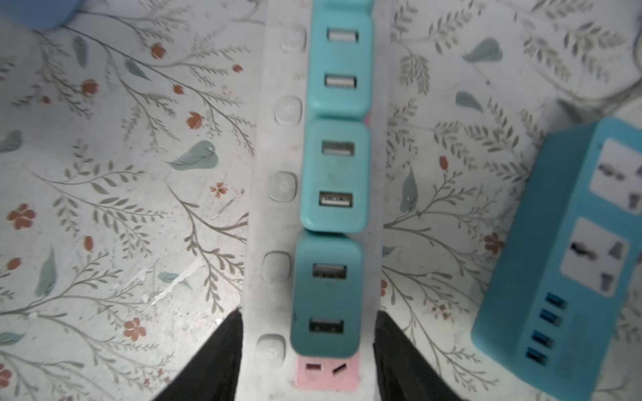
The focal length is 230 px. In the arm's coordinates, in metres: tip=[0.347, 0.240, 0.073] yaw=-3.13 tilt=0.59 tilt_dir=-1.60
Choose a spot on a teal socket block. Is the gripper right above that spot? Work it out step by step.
Teal socket block: at (328, 255)
Spot straight below the gripper: (306, 323)
Offset right in the image ≈ 0.007 m
Offset up in the image ≈ 0.028 m
Image right, in the arm's axes = (cos(yaw), sin(yaw)) = (cos(-3.13), sin(-3.13)) = (-1.000, -0.012)
Image up, in the arm's axes = (-sin(yaw), cos(yaw)) = (0.012, -1.000)
Move = offset right * image right + offset up * image up = 0.007 * (-1.000, -0.012) + 0.028 * (0.012, -1.000) = (-0.007, -0.028) m
Target = tip + move = (0.347, 0.240) + (-0.007, -0.028) = (0.340, 0.212) m
Length of the move = sqrt((-0.007)^2 + (-0.028)^2) = 0.029 m
Lined up (within 0.02 m)? 0.029 >= 0.02, so no
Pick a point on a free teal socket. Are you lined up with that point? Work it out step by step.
Free teal socket: at (342, 59)
Spot straight below the gripper: (306, 323)
Offset right in the image ≈ 0.014 m
Offset up in the image ≈ 0.098 m
Image right, in the arm's axes = (cos(yaw), sin(yaw)) = (cos(-3.13), sin(-3.13)) = (-1.000, -0.012)
Image up, in the arm's axes = (-sin(yaw), cos(yaw)) = (0.012, -1.000)
Move = offset right * image right + offset up * image up = 0.014 * (-1.000, -0.012) + 0.098 * (0.012, -1.000) = (-0.013, -0.098) m
Target = tip + move = (0.347, 0.240) + (-0.013, -0.098) = (0.334, 0.142) m
Length of the move = sqrt((-0.013)^2 + (-0.098)^2) = 0.099 m
Lined up (within 0.02 m)? 0.099 >= 0.02, so no
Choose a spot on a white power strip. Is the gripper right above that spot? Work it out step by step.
White power strip: at (268, 361)
Spot straight below the gripper: (306, 323)
Offset right in the image ≈ -0.020 m
Offset up in the image ≈ -0.030 m
Image right, in the arm's axes = (cos(yaw), sin(yaw)) = (cos(-3.13), sin(-3.13)) = (-1.000, -0.012)
Image up, in the arm's axes = (-sin(yaw), cos(yaw)) = (0.012, -1.000)
Move = offset right * image right + offset up * image up = -0.020 * (-1.000, -0.012) + (-0.030) * (0.012, -1.000) = (0.020, 0.030) m
Target = tip + move = (0.347, 0.240) + (0.020, 0.030) = (0.367, 0.270) m
Length of the move = sqrt(0.020^2 + 0.030^2) = 0.036 m
Lined up (within 0.02 m)? 0.036 >= 0.02, so no
